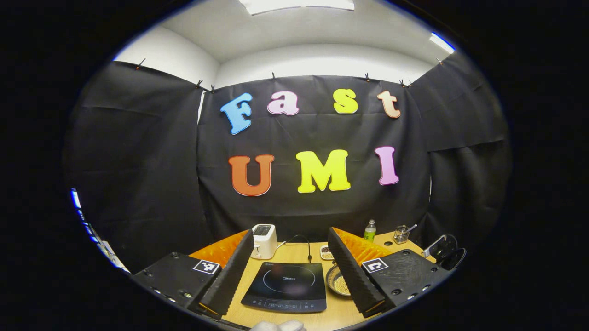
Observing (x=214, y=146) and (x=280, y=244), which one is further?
(x=214, y=146)

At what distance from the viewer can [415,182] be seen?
847mm

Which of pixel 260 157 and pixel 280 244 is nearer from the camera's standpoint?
pixel 280 244

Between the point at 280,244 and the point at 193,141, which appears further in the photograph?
the point at 193,141

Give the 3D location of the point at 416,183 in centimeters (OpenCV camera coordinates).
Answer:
(95.8, 14.3, 84.7)

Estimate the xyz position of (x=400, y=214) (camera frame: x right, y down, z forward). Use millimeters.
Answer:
(804, 405, 840)

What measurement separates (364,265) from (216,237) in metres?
1.201

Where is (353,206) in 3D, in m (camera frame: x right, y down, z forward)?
(0.398, 0.296, 0.880)

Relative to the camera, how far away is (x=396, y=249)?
0.529 meters

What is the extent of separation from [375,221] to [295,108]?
106.3 centimetres

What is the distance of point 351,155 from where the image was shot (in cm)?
90.1

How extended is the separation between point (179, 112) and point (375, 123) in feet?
4.679

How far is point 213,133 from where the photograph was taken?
968 mm

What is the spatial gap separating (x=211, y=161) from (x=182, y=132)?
1.111 ft

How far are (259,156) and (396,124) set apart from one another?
1051mm

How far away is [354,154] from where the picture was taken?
2.950ft

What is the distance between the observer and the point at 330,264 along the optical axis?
55.1cm

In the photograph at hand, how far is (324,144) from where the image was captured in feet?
3.003

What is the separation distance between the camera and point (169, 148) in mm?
709

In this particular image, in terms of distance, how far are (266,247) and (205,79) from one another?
1938 mm

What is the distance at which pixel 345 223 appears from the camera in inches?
34.58
